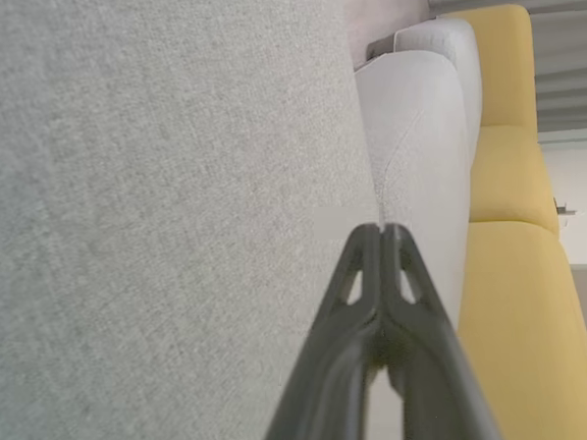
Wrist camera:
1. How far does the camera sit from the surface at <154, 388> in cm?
Looking through the camera, the surface at <154, 388> is about 16.5 centimeters away.
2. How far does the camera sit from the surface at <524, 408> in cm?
Looking through the camera, the surface at <524, 408> is about 92.6 centimeters away.
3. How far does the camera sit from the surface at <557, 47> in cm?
Looking through the camera, the surface at <557, 47> is about 315.9 centimeters away.
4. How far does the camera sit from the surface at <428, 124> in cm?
Looking through the camera, the surface at <428, 124> is about 89.2 centimeters away.
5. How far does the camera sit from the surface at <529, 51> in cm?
Looking through the camera, the surface at <529, 51> is about 265.2 centimeters away.
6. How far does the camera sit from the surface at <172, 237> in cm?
Looking through the camera, the surface at <172, 237> is about 17.3 centimeters away.
